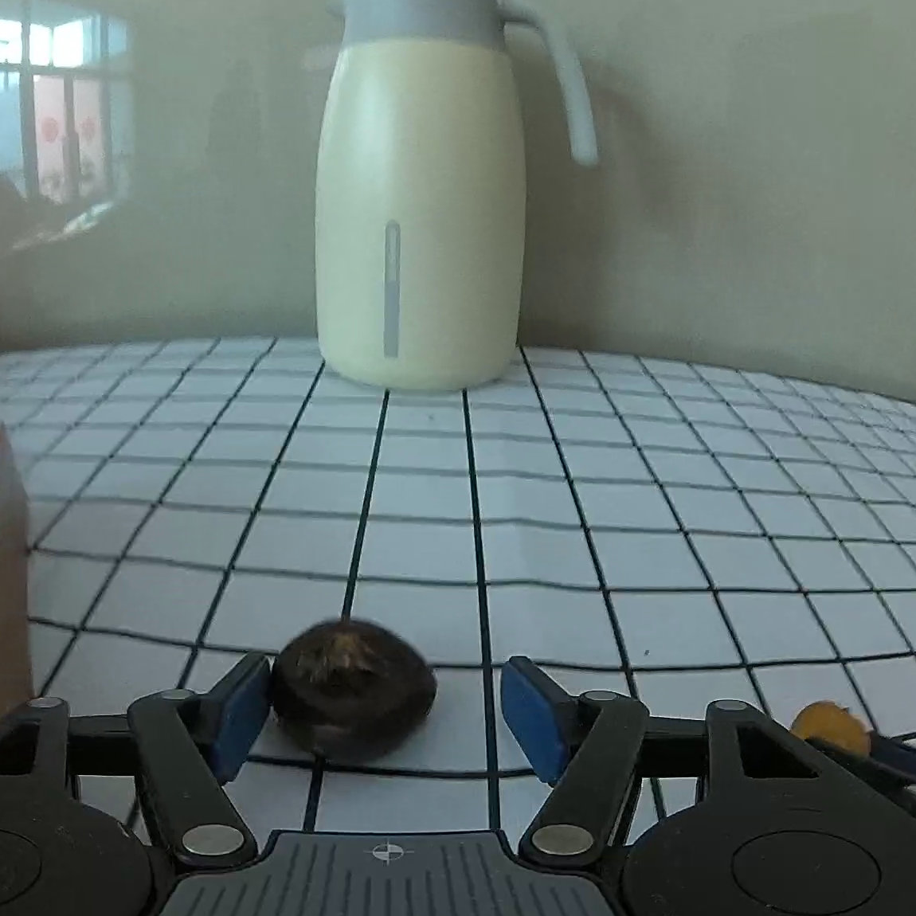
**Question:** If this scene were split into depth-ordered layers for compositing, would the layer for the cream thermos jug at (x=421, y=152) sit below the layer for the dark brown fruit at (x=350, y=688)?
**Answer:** yes

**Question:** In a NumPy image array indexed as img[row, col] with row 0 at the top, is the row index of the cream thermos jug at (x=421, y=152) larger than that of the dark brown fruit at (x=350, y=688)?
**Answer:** no

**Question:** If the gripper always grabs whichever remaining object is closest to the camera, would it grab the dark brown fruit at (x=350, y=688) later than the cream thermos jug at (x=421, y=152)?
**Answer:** no

